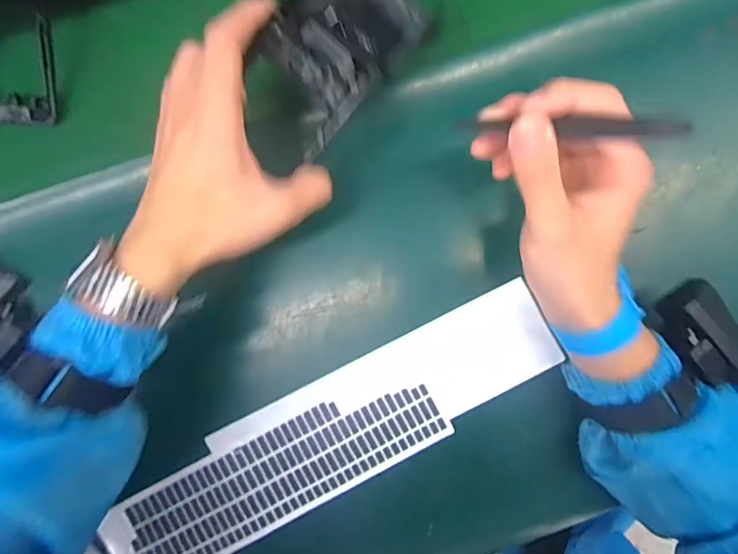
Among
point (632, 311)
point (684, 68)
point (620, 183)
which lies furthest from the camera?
point (684, 68)

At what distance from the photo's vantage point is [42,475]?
269mm

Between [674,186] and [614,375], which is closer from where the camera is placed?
[614,375]

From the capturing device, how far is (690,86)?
0.33 meters

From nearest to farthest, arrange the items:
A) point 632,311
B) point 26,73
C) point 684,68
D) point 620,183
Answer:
point 620,183 → point 632,311 → point 684,68 → point 26,73

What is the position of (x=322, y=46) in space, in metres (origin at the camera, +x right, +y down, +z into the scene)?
(-0.027, -0.140, 0.290)

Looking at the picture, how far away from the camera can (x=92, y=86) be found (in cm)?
41.5

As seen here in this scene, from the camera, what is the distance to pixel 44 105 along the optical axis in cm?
39.9

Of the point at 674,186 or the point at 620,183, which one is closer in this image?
the point at 620,183

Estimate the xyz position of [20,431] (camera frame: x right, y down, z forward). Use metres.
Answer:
(-0.165, 0.073, 0.261)

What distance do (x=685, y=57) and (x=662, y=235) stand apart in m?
0.13

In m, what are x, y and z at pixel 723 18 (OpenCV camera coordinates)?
(0.265, -0.192, 0.322)

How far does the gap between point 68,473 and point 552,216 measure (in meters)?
0.28

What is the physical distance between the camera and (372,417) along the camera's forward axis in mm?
371

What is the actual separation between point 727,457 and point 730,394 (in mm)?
38

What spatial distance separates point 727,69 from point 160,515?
540mm

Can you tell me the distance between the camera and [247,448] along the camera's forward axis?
383 mm

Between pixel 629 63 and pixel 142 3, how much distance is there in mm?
388

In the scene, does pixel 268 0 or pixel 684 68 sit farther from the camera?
pixel 684 68

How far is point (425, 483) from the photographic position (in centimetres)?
36.8

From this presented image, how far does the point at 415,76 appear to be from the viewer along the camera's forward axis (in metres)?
0.36

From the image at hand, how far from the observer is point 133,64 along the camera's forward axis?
1.374 ft

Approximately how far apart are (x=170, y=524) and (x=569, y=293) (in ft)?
1.10
